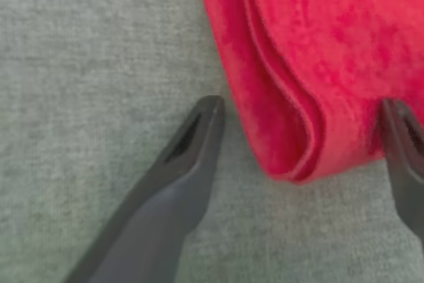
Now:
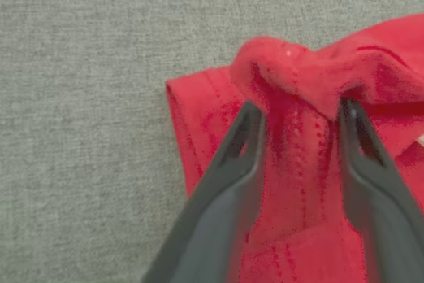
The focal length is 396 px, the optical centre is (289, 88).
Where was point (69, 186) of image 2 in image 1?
out of view
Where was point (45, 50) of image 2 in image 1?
out of view
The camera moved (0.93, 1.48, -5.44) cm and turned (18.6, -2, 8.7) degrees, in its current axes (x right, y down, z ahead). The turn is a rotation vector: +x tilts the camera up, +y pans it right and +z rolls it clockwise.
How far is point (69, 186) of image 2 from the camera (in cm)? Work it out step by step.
Match in image 1: out of view, so can't triangulate
Depth: about 11.9 cm
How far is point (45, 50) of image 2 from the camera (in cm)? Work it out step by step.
Match in image 1: out of view, so can't triangulate
Depth: about 13.5 cm
